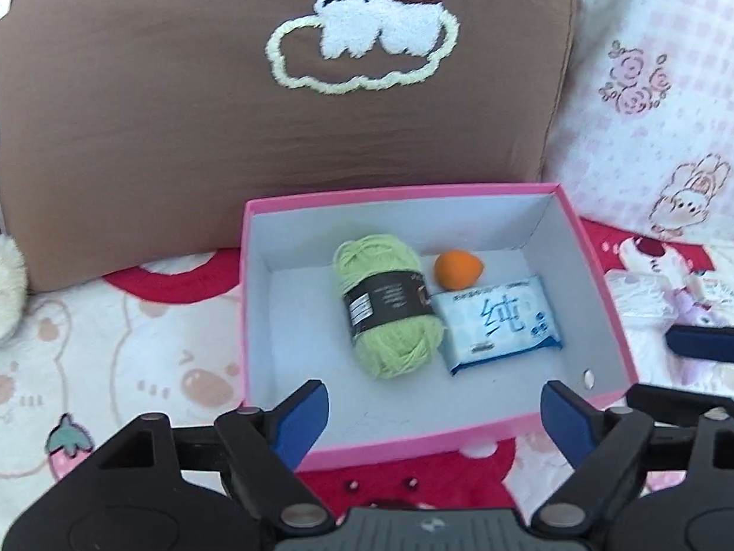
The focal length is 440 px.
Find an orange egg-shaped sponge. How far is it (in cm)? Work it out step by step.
Location: (457, 269)
Edge pixels: (433, 274), (484, 265)
Span in the image = sqrt((484 - 433)**2 + (274 - 265)**2) = 52 px
True span ~ 5.3 cm
Distance from the camera = focal length * true span / span in the image = 440 * 5.3 / 52 = 44.8 cm
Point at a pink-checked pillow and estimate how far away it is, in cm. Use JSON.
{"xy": [720, 116], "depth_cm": 39.8}
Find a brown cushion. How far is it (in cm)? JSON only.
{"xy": [249, 69], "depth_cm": 31.0}
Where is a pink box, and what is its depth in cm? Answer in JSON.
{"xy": [597, 298], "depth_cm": 36.1}
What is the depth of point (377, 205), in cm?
37.6
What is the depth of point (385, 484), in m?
0.344
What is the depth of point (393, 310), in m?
0.352
